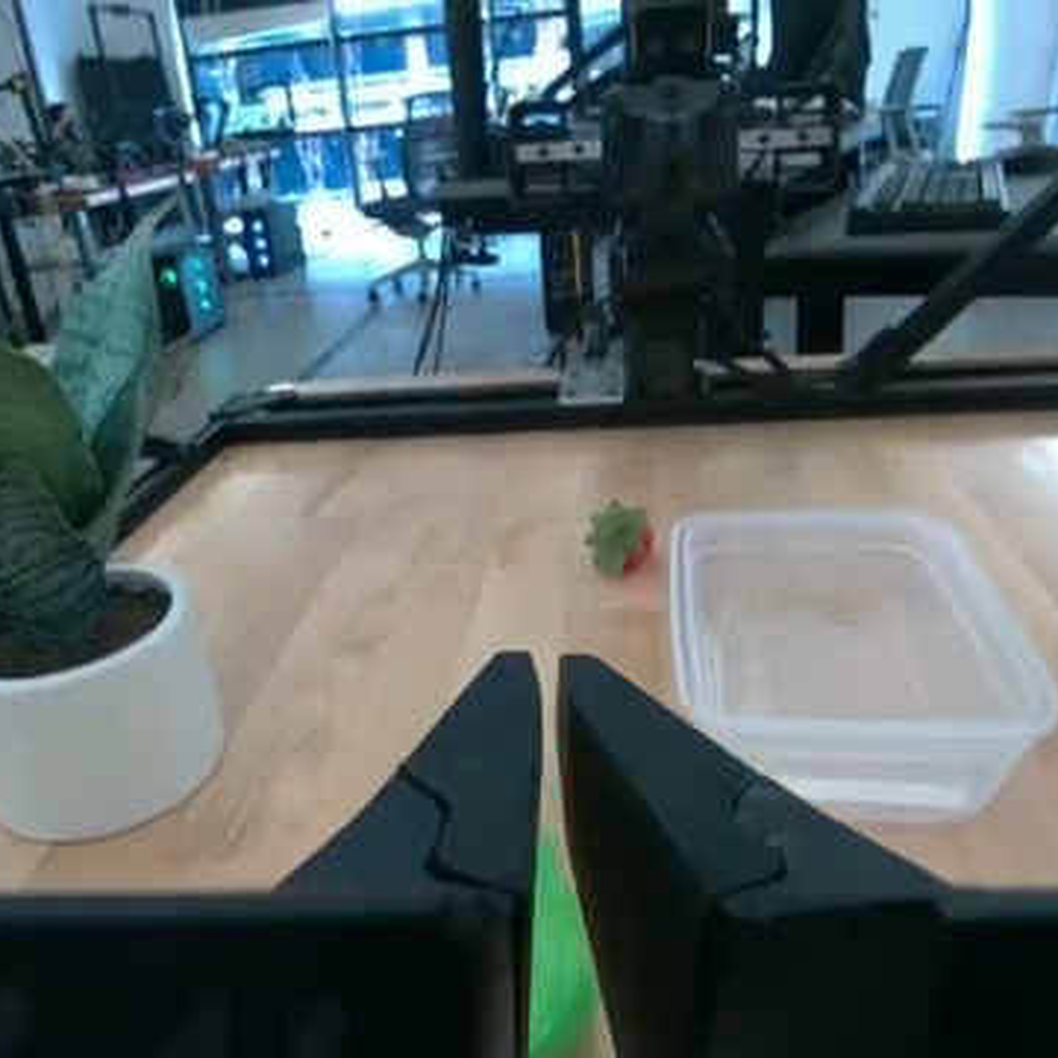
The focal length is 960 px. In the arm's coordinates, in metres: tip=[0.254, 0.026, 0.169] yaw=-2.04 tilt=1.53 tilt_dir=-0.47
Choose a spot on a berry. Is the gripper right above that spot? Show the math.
Berry: at (618, 536)
Going straight down, the gripper lands: below the picture
Error right in the picture ≈ 0.061 m
Error up in the picture ≈ 0.397 m
Picture right, in the arm's axes = (cos(yaw), sin(yaw)) = (cos(-2.04), sin(-2.04)) = (-0.452, -0.892)
Picture up, in the arm's axes = (-sin(yaw), cos(yaw)) = (0.892, -0.452)
Move = error right × picture right + error up × picture up = 0.061 × (-0.452, -0.892) + 0.397 × (0.892, -0.452) = (0.327, -0.234) m
Goal = tip + move = (0.254, 0.026) + (0.327, -0.234) = (0.581, -0.208) m
Distance to move = √(0.327² + (-0.234)²) = 0.402 m
Lined up (within 0.02 m)? 0.402 ≥ 0.02, so no
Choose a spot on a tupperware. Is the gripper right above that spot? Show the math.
Tupperware: at (856, 648)
Going straight down, the gripper lands: below the picture
Error right in the picture ≈ 0.154 m
Error up in the picture ≈ 0.291 m
Picture right, in the arm's axes = (cos(yaw), sin(yaw)) = (cos(-2.04), sin(-2.04)) = (-0.452, -0.892)
Picture up, in the arm's axes = (-sin(yaw), cos(yaw)) = (0.892, -0.452)
Move = error right × picture right + error up × picture up = 0.154 × (-0.452, -0.892) + 0.291 × (0.892, -0.452) = (0.190, -0.269) m
Goal = tip + move = (0.254, 0.026) + (0.190, -0.269) = (0.444, -0.243) m
Distance to move = √(0.190² + (-0.269)²) = 0.329 m
Lined up (within 0.02 m)? 0.329 ≥ 0.02, so no
